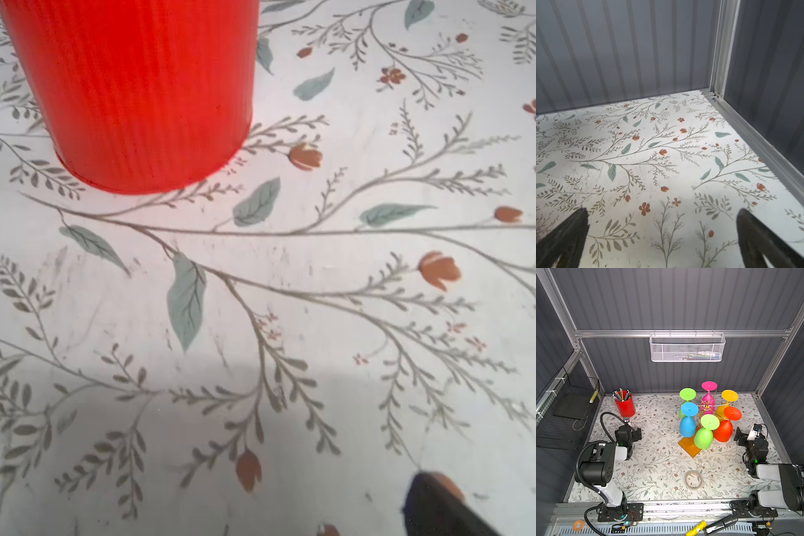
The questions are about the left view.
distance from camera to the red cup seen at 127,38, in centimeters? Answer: Looks like 13.4 cm.
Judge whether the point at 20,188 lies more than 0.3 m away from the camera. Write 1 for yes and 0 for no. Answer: 0
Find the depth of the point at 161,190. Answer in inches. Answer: Around 7.5 in.
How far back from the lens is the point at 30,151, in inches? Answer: I'd say 7.9 in.
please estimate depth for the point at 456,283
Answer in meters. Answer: Roughly 0.180 m.
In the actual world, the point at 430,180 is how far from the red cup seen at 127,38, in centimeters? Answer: Somewhere around 14.1 cm.
